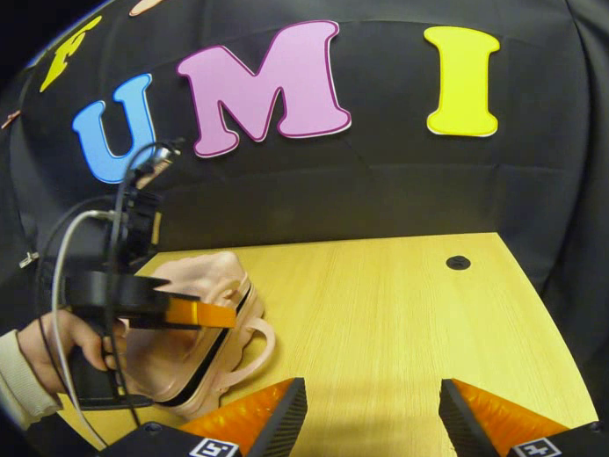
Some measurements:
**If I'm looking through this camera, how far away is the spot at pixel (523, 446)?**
~40mm

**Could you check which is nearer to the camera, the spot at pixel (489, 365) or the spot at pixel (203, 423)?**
the spot at pixel (203, 423)

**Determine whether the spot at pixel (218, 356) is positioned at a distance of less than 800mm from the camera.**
yes

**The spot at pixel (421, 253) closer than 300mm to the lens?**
no

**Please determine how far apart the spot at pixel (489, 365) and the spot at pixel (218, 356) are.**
~406mm

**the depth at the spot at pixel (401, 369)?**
~346mm

